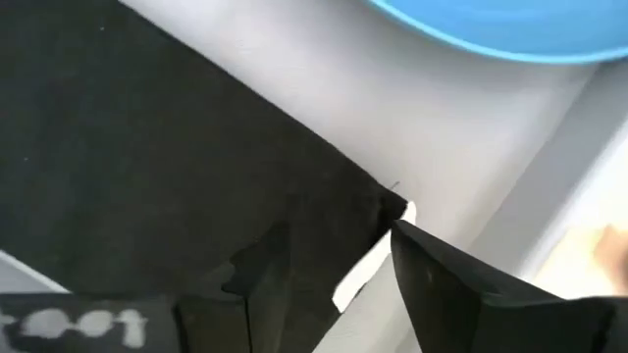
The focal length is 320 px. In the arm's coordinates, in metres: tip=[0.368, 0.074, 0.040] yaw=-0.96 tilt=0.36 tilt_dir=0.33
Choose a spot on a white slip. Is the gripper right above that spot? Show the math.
White slip: at (368, 267)
Spot straight below the gripper: (331, 222)
Gap right in the image: about 0.013 m
Gap up in the image: about -0.018 m
Image right, in the arm's axes = (cos(yaw), sin(yaw)) = (cos(-0.96), sin(-0.96)) = (0.574, -0.819)
Image up, in the arm's axes = (-sin(yaw), cos(yaw)) = (0.819, 0.574)
Move = gap right * image right + gap up * image up = 0.013 * (0.574, -0.819) + (-0.018) * (0.819, 0.574) = (-0.007, -0.021) m
New position = tip + move = (0.368, 0.074) + (-0.007, -0.021) = (0.361, 0.053) m
Length of the move = sqrt((-0.007)^2 + (-0.021)^2) = 0.022 m
Lined up (within 0.02 m)? 0.022 >= 0.02, so no
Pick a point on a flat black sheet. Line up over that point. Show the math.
Flat black sheet: at (147, 168)
Spot straight below the gripper: (331, 222)
Gap right in the image: about -0.082 m
Gap up in the image: about 0.024 m
Image right, in the arm's axes = (cos(yaw), sin(yaw)) = (cos(-0.96), sin(-0.96)) = (0.574, -0.819)
Image up, in the arm's axes = (-sin(yaw), cos(yaw)) = (0.819, 0.574)
Move = gap right * image right + gap up * image up = -0.082 * (0.574, -0.819) + 0.024 * (0.819, 0.574) = (-0.027, 0.081) m
New position = tip + move = (0.368, 0.074) + (-0.027, 0.081) = (0.341, 0.155) m
Length of the move = sqrt((-0.027)^2 + 0.081^2) = 0.085 m
Already lined up (within 0.02 m)? 0.085 >= 0.02, so no
